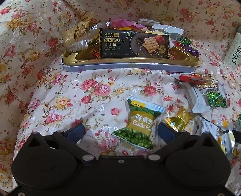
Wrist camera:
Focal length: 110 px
> Find the distance between the tray near 128,60 and the camera. (Unit: cm)
Looks like 19.0cm.
> From the camera, how far is the pea packet near 139,125? (Unit: cm)
Looks like 12.6cm.
> Camera-wise, the spot at 189,115 or the spot at 124,80, which is closer?
That's the spot at 189,115.
